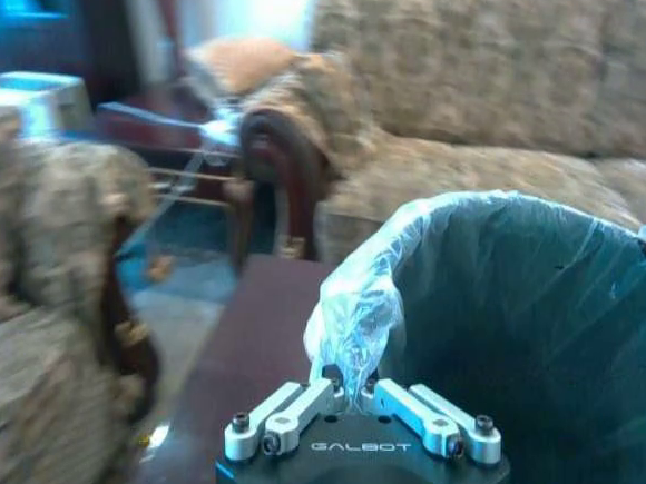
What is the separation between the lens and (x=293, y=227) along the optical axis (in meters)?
1.393

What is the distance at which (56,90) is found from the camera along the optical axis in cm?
173.6

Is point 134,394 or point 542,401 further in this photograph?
point 134,394

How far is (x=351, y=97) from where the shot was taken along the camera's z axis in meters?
1.441

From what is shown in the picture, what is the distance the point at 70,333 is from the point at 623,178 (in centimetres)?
192.7

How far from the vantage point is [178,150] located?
4.884ft

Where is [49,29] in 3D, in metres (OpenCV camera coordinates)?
(-1.406, -0.820, 1.905)

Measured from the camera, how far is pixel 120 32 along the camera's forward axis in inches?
84.29

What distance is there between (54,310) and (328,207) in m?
0.837

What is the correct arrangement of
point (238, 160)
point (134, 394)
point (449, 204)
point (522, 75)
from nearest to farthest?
1. point (449, 204)
2. point (134, 394)
3. point (238, 160)
4. point (522, 75)

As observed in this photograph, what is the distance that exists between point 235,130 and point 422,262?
121.7 centimetres

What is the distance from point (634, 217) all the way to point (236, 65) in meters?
1.616

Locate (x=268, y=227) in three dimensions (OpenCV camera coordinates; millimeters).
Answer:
(-224, -46, 1526)

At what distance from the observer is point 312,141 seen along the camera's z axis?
1300 mm

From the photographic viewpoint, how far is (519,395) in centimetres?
24.9

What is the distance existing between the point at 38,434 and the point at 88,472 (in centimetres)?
27.2

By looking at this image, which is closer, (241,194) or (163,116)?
(241,194)

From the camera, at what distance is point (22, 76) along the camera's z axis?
5.978 ft

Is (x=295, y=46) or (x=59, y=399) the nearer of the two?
(x=59, y=399)

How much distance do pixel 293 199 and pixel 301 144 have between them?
16.0cm

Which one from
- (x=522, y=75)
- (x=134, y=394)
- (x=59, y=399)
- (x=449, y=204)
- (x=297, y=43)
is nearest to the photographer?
(x=449, y=204)

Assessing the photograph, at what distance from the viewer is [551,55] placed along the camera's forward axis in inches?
59.99

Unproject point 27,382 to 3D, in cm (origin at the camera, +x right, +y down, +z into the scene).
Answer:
(-62.8, 22.4, 77.3)
